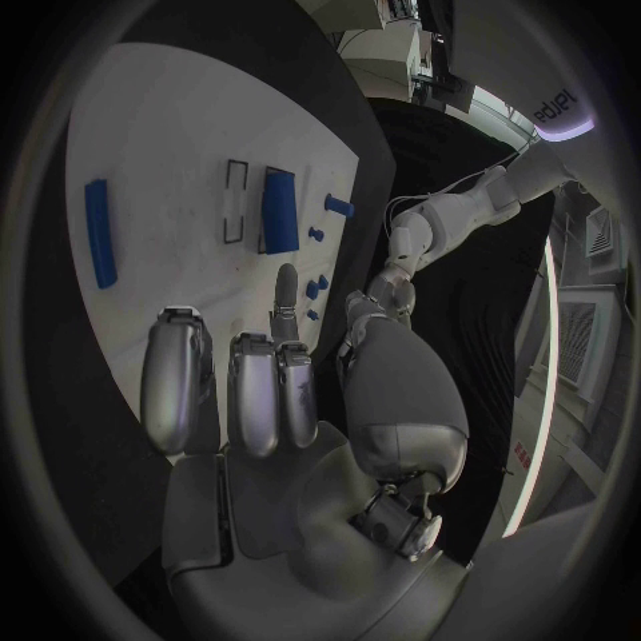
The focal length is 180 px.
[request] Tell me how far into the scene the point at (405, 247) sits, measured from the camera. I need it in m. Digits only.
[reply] 0.320
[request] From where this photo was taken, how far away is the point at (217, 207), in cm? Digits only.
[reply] 12.2
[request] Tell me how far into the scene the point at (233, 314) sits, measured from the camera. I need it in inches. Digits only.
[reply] 7.2
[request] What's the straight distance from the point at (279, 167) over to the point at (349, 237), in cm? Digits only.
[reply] 26.4
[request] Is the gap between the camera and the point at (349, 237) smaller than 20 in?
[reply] Yes
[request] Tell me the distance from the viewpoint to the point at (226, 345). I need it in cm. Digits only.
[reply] 19.3
